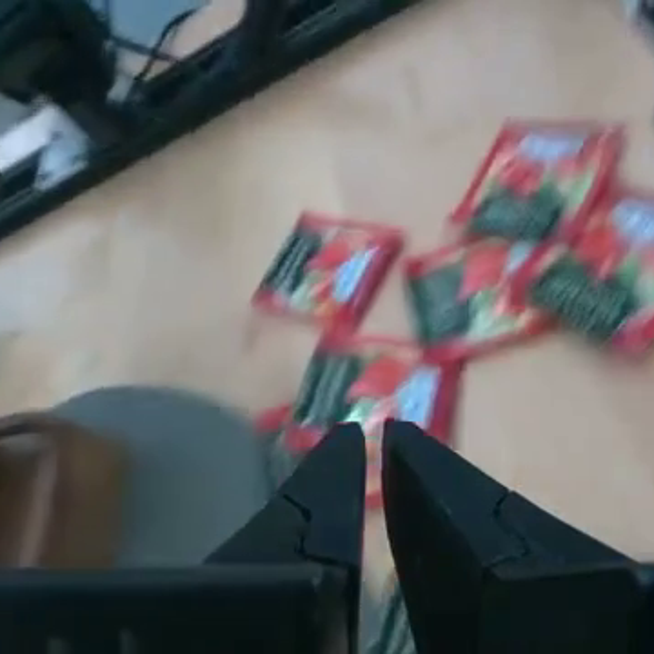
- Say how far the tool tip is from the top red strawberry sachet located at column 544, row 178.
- Roughly 9.2 inches
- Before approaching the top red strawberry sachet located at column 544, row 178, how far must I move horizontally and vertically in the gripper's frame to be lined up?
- Right 4.2 inches, up 1.1 inches
